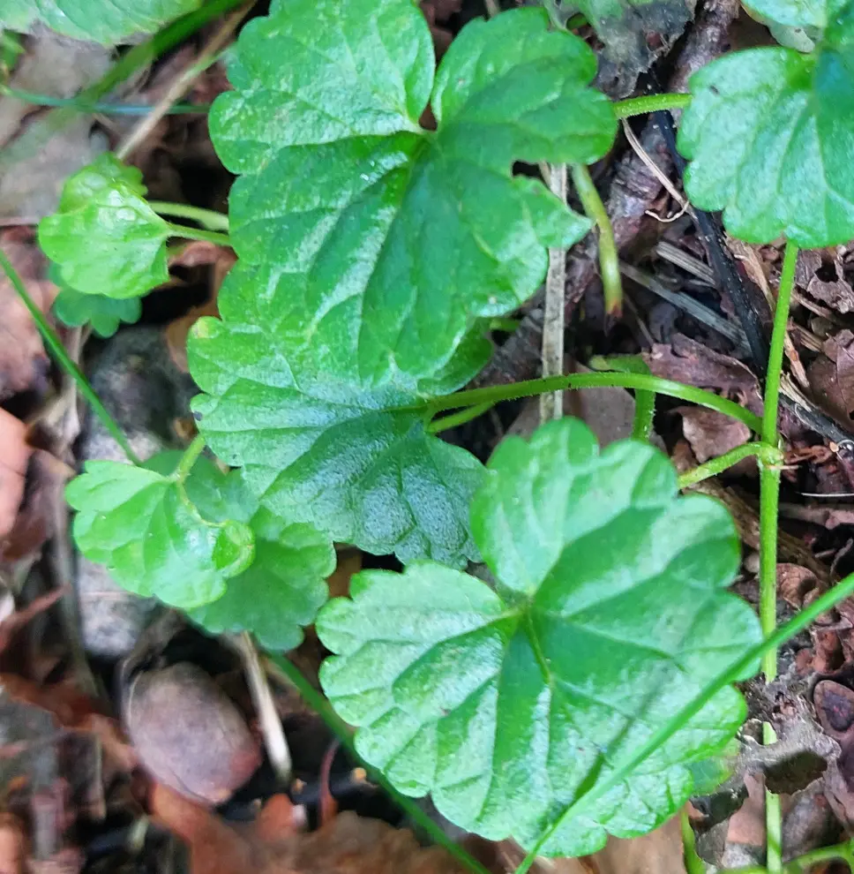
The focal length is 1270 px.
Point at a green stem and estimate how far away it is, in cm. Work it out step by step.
Pixel: (773, 471)
Edges: (766, 676), (787, 245)
Size in the image = sqrt((787 - 766)^2 + (676 - 245)^2) = 432 px
Real size: about 3.0 cm
Distance from the camera = focal length * real size / size in the image = 1270 * 3.0 / 432 = 8.8 cm
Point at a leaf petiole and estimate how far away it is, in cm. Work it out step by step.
Pixel: (596, 384)
Edges: (430, 400), (760, 421)
Size in the image = sqrt((760 - 430)^2 + (421 - 400)^2) = 331 px
Real size: about 2.3 cm
Distance from the camera = focal length * real size / size in the image = 1270 * 2.3 / 331 = 8.8 cm
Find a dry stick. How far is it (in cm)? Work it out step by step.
Pixel: (554, 309)
Edges: (550, 418), (559, 164)
Size in the image = sqrt((559 - 550)^2 + (418 - 164)^2) = 254 px
Real size: about 2.0 cm
Distance from the camera = focal length * real size / size in the image = 1270 * 2.0 / 254 = 10.0 cm
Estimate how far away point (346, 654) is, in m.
0.082
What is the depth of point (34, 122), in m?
0.112
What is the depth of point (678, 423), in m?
0.099
